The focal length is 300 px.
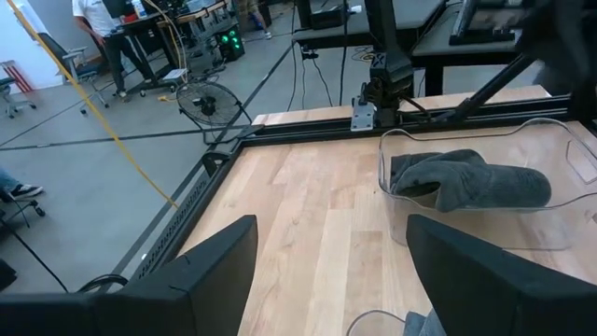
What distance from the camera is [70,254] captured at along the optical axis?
199.3 cm

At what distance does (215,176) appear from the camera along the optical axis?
26.65 inches

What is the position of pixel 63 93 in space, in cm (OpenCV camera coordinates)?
(-415.2, -135.0, 522.5)

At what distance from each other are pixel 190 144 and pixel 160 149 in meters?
0.325

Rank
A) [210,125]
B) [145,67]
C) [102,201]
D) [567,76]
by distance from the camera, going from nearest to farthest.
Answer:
1. [567,76]
2. [102,201]
3. [210,125]
4. [145,67]

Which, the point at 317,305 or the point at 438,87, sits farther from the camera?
the point at 438,87

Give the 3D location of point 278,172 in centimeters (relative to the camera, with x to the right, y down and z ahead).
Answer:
(-5.0, 0.3, 66.8)

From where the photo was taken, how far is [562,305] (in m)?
0.049

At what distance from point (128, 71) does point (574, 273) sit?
583.0 cm

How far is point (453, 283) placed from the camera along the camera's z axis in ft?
0.256

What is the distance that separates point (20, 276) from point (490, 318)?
269.9 cm

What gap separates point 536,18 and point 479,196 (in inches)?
8.23

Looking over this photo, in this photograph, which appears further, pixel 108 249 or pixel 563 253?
pixel 108 249

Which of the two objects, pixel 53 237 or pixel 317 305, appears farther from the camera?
pixel 53 237

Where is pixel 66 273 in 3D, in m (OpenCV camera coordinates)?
(-1.454, 0.633, 1.851)

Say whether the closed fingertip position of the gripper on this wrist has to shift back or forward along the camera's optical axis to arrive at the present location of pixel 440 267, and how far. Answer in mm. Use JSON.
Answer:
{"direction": "back", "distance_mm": 26}

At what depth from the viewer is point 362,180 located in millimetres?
587

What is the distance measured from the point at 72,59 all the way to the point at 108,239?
3.982 metres

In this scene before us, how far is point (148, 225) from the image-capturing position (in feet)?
6.754

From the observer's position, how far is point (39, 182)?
9.806 ft

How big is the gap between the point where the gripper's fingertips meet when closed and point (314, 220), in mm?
424

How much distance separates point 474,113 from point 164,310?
0.746 m

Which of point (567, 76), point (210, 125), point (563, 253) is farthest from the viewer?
point (210, 125)

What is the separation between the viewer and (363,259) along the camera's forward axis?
443 mm

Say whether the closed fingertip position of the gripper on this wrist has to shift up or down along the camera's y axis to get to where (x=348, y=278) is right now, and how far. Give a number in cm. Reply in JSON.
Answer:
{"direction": "down", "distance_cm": 13.2}

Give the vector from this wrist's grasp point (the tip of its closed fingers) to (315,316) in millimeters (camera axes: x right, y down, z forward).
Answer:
(9, 169, 278)

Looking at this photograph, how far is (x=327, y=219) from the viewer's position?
52.1 cm
